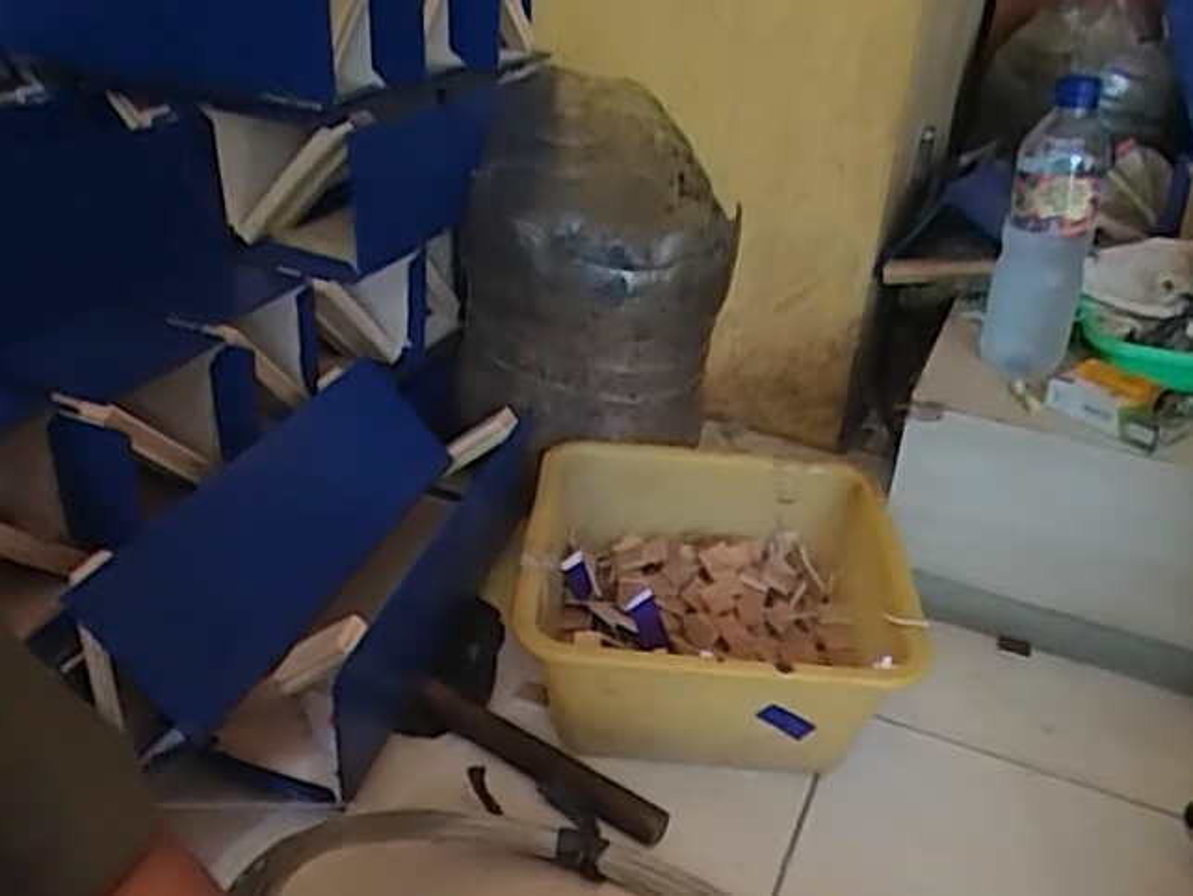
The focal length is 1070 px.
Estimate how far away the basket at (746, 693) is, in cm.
80.6
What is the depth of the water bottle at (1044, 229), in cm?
84.8
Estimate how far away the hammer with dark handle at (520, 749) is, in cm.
77.2
